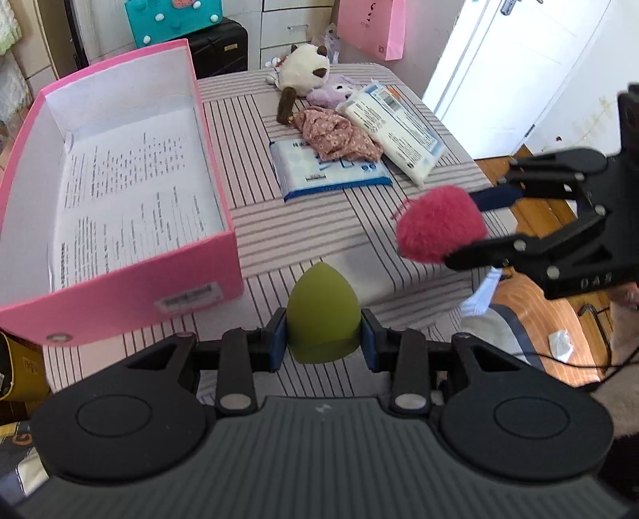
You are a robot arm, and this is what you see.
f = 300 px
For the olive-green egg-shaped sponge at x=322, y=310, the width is 3.6 centimeters.
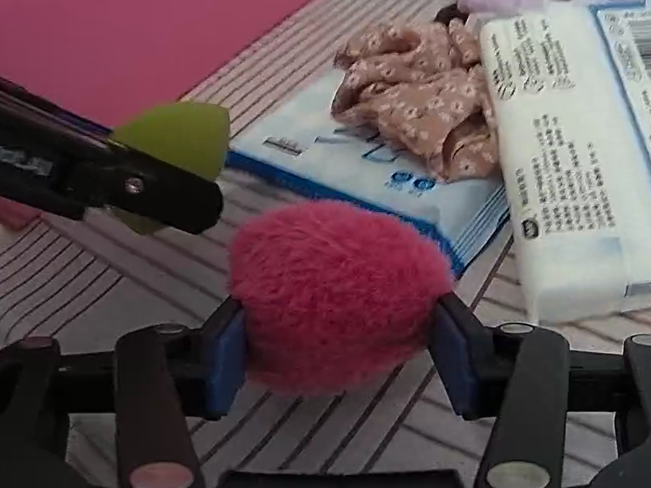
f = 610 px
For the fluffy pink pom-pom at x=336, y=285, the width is 4.8 centimeters.
